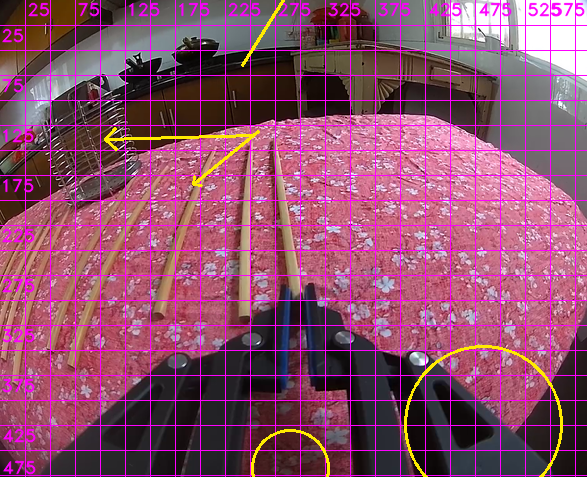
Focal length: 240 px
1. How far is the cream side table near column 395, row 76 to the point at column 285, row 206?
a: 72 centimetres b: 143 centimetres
a
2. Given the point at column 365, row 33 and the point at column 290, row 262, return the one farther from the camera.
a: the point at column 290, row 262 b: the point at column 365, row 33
b
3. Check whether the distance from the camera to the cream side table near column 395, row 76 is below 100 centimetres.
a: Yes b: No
a
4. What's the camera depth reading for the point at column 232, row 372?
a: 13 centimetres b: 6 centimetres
b
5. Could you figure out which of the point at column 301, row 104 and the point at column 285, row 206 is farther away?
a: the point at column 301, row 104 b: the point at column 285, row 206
a
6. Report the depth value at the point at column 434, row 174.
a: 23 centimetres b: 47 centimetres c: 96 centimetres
a
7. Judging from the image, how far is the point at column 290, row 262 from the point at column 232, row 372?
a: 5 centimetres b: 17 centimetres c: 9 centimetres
c
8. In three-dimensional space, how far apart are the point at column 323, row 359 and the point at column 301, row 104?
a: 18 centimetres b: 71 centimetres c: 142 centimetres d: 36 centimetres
c
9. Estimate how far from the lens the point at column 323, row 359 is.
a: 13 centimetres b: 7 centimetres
b
